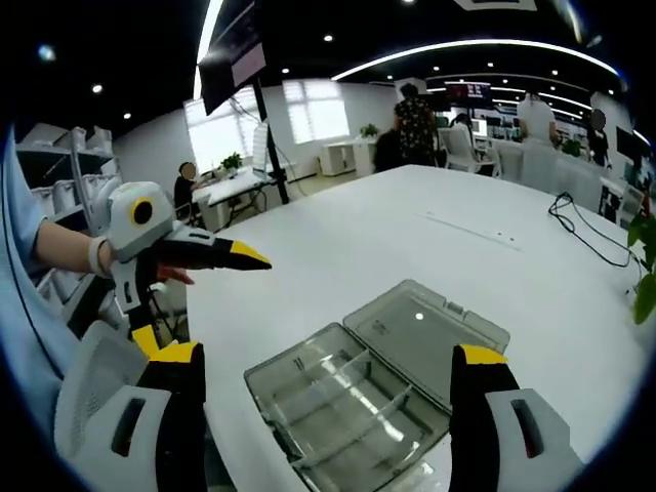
Seen from the camera, the box at <431, 332> lies at a depth of 207 mm.
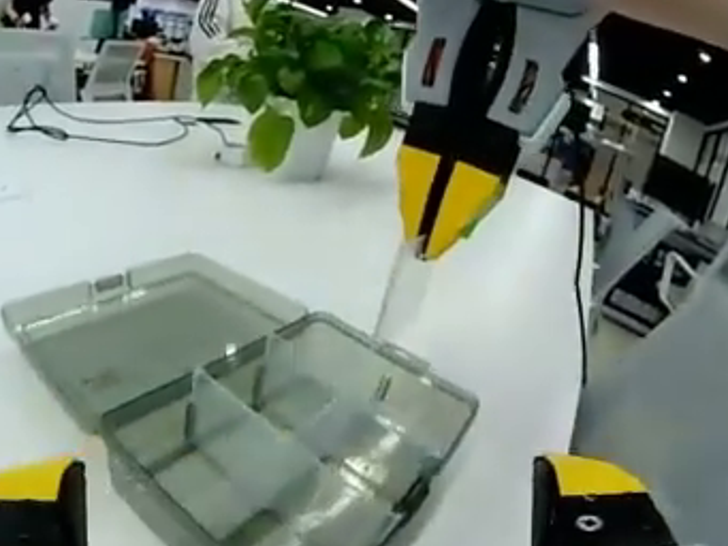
Seen from the camera, point <498, 446> lies at a depth of 280 mm.
